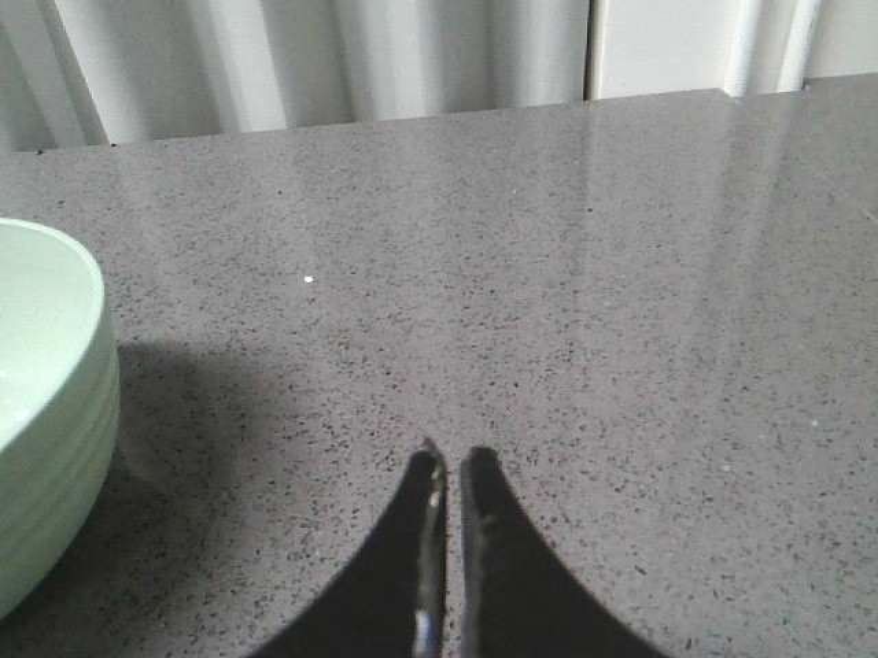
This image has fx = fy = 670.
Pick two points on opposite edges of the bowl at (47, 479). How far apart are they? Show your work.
True span ≈ 11.8 cm
Edge pixels: (59, 232), (59, 557)
Span in the image = 557 - 232 = 325 px
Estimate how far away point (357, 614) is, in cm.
7.0
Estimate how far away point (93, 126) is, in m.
0.614
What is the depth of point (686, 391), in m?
0.306
